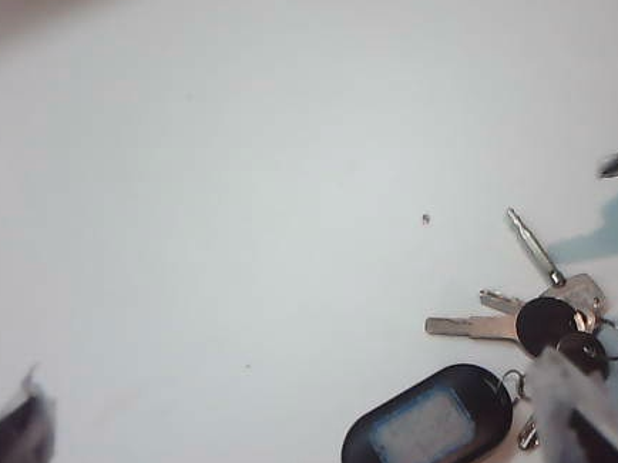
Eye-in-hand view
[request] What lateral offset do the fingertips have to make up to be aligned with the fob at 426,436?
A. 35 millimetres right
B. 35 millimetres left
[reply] A. 35 millimetres right
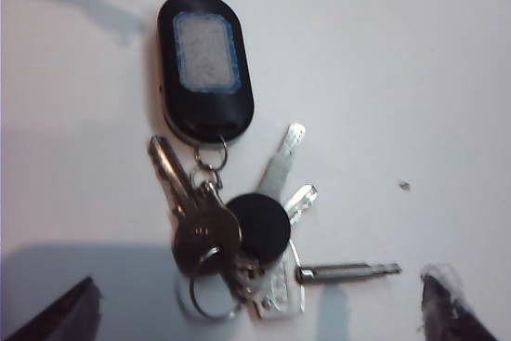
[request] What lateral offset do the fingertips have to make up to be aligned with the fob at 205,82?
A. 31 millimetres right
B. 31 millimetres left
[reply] B. 31 millimetres left
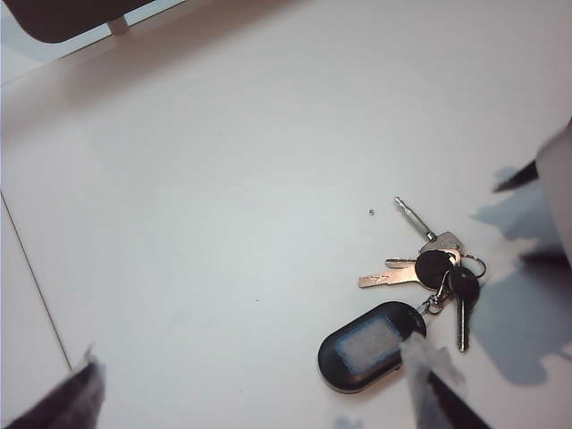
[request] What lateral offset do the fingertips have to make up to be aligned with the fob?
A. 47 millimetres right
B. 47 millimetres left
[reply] A. 47 millimetres right
